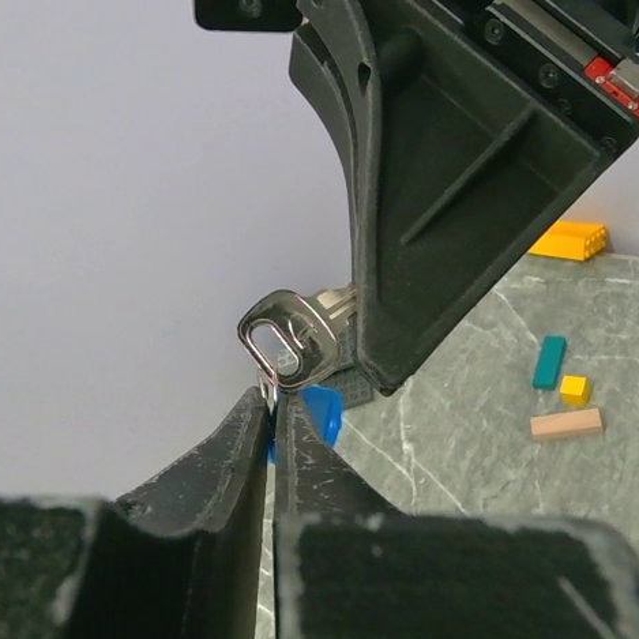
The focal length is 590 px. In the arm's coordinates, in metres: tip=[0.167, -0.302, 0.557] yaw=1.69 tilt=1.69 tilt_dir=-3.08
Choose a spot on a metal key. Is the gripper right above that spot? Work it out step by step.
Metal key: at (307, 320)
Spot straight below the gripper: below the picture
Offset right in the picture ~ 0.015 m
Offset up in the picture ~ 0.013 m
Picture right, in the arm's axes = (cos(yaw), sin(yaw)) = (cos(1.69), sin(1.69)) = (-0.119, 0.993)
Picture up, in the arm's axes = (-sin(yaw), cos(yaw)) = (-0.993, -0.119)
Move = offset right * picture right + offset up * picture up = 0.015 * (-0.119, 0.993) + 0.013 * (-0.993, -0.119) = (-0.015, 0.013) m
Target = tip + move = (0.167, -0.302) + (-0.015, 0.013) = (0.152, -0.289) m
Distance to move = sqrt((-0.015)**2 + 0.013**2) = 0.01985 m
Lined up (within 0.02 m)? 0.01985 < 0.02, so yes
